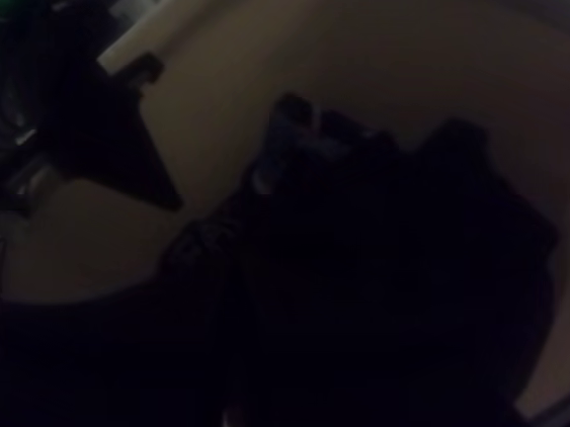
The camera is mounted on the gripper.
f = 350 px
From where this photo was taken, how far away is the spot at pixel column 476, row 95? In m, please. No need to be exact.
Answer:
~0.27 m
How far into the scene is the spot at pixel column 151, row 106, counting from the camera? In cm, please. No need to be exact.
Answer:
~46 cm
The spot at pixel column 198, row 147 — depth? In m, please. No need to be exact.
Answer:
~0.38 m
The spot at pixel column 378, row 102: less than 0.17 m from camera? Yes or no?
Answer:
no
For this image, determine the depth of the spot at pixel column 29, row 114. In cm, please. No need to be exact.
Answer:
~16 cm
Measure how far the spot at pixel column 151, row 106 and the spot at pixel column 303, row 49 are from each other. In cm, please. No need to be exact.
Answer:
~24 cm
